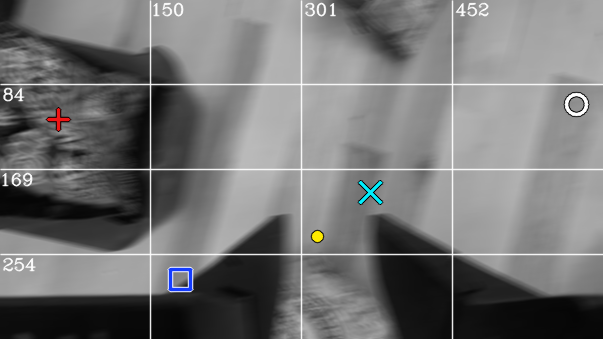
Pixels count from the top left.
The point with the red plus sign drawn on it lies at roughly 217 mm from the camera.
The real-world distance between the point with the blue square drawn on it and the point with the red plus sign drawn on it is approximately 158 mm.
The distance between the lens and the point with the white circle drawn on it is 303 mm.
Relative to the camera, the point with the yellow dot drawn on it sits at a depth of 292 mm.
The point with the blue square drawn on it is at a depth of 287 mm.
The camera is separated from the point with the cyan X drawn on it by 295 mm.
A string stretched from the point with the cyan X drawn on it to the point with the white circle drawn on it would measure 209 mm.
